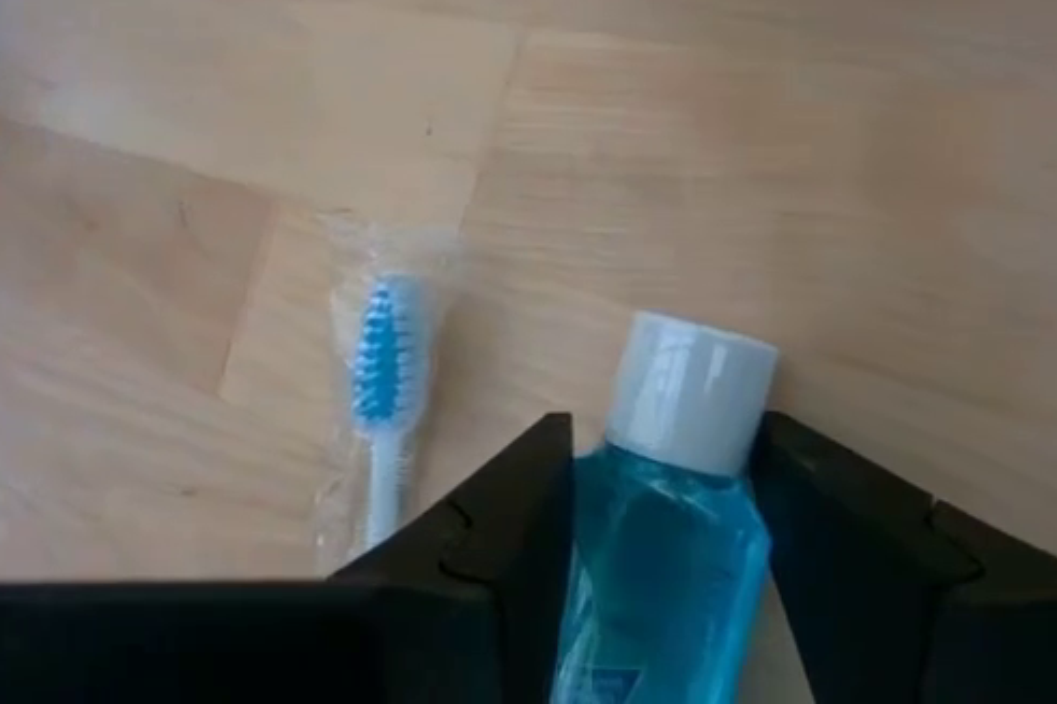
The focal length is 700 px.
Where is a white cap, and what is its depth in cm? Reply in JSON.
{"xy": [694, 373], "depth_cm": 9.8}
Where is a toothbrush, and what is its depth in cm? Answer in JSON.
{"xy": [388, 358], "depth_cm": 12.9}
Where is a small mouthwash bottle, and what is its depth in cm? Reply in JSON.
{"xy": [670, 534], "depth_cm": 9.6}
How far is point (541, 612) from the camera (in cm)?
7.6
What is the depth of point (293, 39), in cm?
16.1
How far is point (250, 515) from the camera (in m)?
0.15
